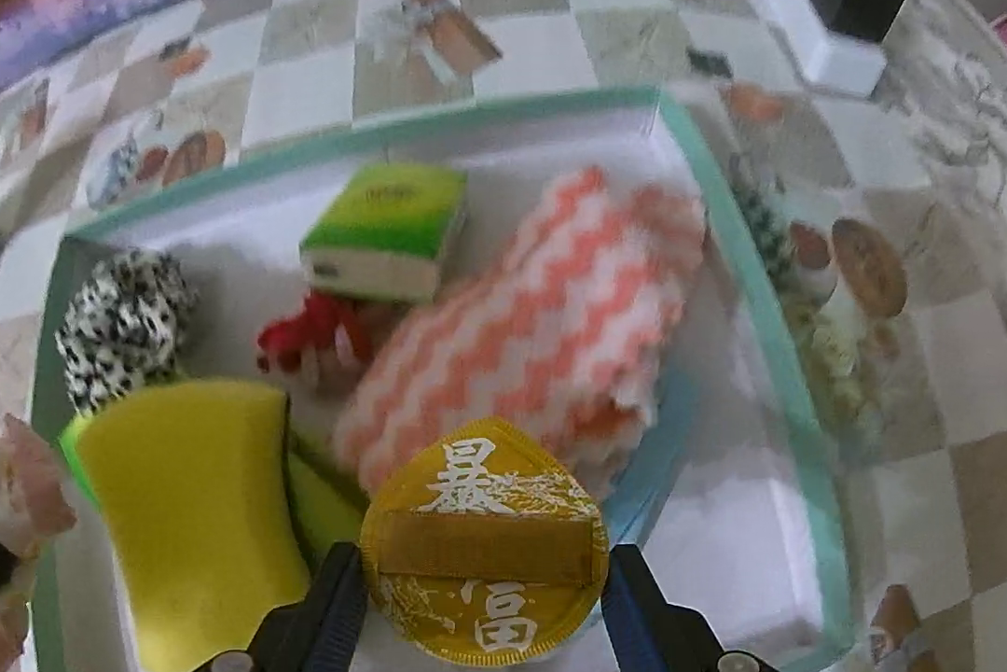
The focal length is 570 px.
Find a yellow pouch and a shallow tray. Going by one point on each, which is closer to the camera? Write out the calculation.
Yellow pouch: pixel (485, 478), depth ≈ 11.3 cm
Shallow tray: pixel (744, 545), depth ≈ 18.0 cm
Depths: 11.3 < 18.0
Answer: yellow pouch
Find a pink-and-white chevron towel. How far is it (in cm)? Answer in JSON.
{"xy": [552, 343], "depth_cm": 15.6}
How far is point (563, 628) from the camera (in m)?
0.108
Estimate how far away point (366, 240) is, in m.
0.177
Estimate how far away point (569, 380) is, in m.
0.154
